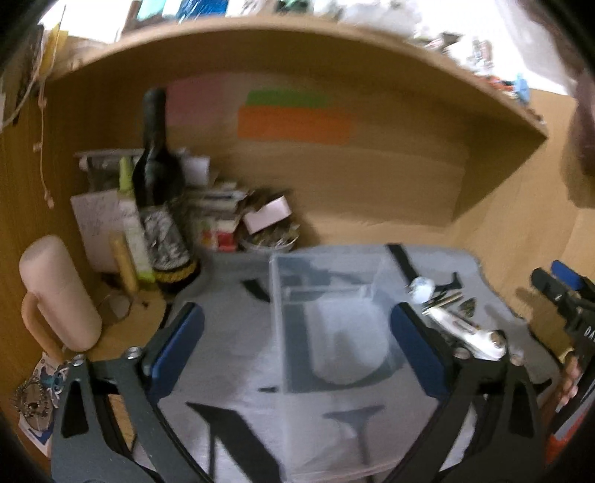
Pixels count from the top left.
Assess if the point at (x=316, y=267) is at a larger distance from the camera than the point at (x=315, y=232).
nope
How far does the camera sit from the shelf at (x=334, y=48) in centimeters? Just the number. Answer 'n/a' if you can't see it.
17.3
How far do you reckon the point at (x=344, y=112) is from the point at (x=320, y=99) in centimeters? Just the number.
4.9
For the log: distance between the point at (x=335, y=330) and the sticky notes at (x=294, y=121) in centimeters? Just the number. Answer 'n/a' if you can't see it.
34.3
